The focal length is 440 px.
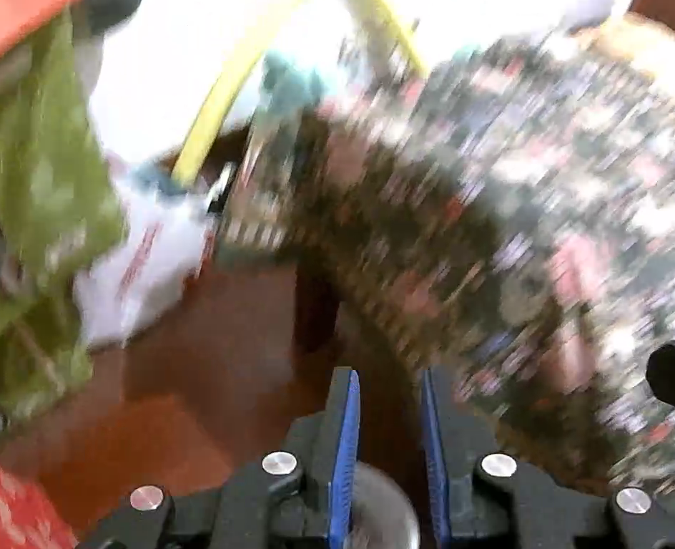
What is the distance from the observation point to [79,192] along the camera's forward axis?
399 mm

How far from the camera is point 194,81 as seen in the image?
0.89 metres

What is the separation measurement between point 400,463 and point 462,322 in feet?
1.41

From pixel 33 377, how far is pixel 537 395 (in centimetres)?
71.4

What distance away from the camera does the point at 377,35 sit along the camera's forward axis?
1135 millimetres

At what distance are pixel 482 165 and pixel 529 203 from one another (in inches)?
2.62

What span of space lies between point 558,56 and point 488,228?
1.503 ft

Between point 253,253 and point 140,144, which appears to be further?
point 140,144

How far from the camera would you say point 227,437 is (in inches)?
26.61

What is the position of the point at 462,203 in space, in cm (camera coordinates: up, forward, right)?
(5.7, 33.9, 10.0)

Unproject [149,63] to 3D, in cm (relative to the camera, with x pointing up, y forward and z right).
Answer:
(43.0, 78.0, -40.5)

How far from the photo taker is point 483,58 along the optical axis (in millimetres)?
580

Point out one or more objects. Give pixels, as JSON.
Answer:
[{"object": "red patterned box", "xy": [1, 517]}]

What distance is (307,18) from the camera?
956 millimetres

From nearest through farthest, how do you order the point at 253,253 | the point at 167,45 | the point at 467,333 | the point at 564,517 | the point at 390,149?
the point at 564,517 → the point at 467,333 → the point at 390,149 → the point at 253,253 → the point at 167,45

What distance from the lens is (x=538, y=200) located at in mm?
335

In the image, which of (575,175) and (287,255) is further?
(287,255)

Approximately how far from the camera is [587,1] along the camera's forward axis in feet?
5.94
